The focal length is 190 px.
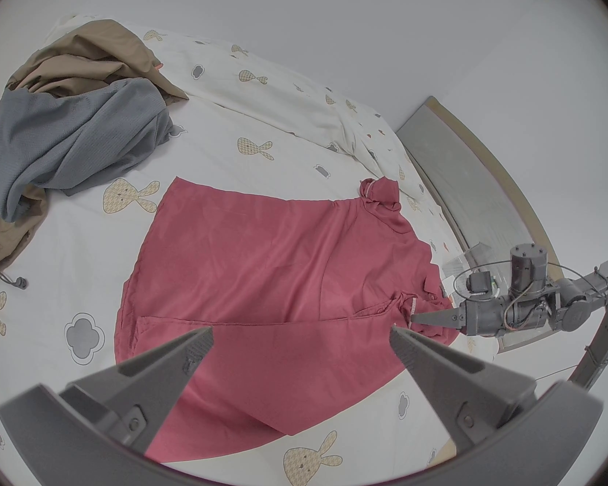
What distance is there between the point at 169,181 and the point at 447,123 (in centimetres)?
140.3

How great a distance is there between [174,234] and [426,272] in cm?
53.4

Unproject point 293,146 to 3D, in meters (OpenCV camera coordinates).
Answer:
(-0.026, -0.241, 0.439)

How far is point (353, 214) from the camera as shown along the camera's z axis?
38.2 cm

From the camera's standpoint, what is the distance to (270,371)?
0.172 metres

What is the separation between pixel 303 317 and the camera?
0.224m

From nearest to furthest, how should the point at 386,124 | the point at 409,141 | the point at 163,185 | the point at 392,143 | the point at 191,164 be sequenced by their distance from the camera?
the point at 163,185 → the point at 191,164 → the point at 392,143 → the point at 386,124 → the point at 409,141

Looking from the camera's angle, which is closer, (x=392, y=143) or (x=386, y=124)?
(x=392, y=143)

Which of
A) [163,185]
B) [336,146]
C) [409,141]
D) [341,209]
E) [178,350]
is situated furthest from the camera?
[409,141]

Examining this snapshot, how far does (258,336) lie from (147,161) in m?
0.300

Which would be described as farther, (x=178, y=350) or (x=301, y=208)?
(x=301, y=208)

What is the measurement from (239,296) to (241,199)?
0.477ft

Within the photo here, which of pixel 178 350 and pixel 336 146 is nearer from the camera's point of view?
pixel 178 350

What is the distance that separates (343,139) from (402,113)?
952mm

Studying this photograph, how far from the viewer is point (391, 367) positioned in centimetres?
24.6

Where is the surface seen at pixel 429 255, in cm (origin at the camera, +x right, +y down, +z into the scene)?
(32.0, 3.4, 43.4)

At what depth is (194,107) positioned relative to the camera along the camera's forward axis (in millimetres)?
338

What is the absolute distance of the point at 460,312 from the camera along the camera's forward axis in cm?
20.3

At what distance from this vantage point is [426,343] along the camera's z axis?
0.064 m

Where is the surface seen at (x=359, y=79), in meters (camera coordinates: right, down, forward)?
(0.305, -0.868, 0.784)

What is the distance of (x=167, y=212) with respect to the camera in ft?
0.670

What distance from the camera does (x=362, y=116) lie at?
832 millimetres

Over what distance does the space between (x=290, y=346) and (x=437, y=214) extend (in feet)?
3.144
